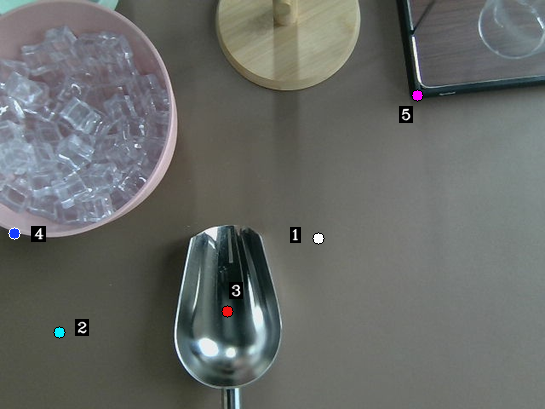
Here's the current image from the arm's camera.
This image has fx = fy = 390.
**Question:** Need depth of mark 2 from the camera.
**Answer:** approximately 0.402 m

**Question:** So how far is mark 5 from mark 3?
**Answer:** approximately 0.283 m

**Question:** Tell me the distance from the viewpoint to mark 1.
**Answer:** approximately 0.397 m

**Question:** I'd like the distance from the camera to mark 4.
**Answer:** approximately 0.413 m

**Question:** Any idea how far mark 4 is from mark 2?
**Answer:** approximately 0.114 m

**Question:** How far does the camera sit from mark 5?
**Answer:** approximately 0.396 m

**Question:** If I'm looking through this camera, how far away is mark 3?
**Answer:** approximately 0.371 m

